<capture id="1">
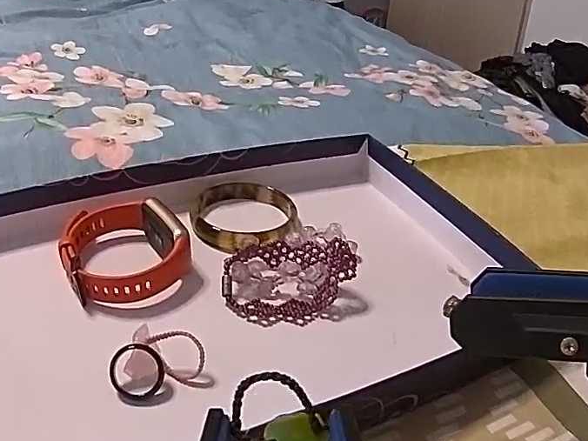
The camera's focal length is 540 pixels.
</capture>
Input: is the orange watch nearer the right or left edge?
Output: left
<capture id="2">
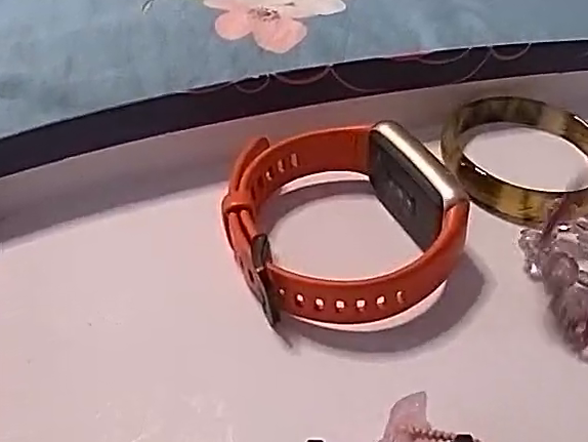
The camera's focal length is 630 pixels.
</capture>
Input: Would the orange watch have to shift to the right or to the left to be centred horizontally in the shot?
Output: left
